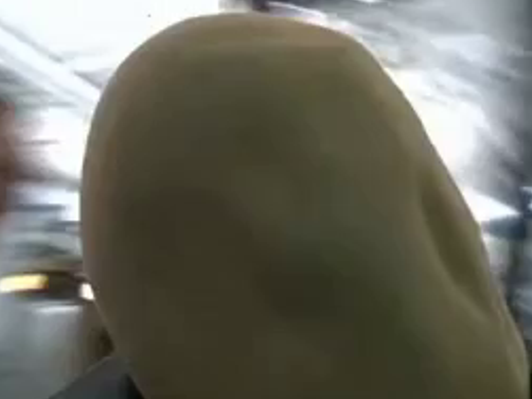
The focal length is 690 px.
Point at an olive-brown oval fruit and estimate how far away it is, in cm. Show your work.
Pixel: (306, 317)
Edges: (132, 372), (464, 206)
Span in pixels = √((464 - 132)² + (372 - 206)²) = 371 px
True span ≈ 4.5 cm
Distance = focal length × true span / span in pixels = 690 × 4.5 / 371 = 8.4 cm
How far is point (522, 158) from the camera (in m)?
2.22
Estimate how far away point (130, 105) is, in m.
0.08
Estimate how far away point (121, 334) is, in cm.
8.3
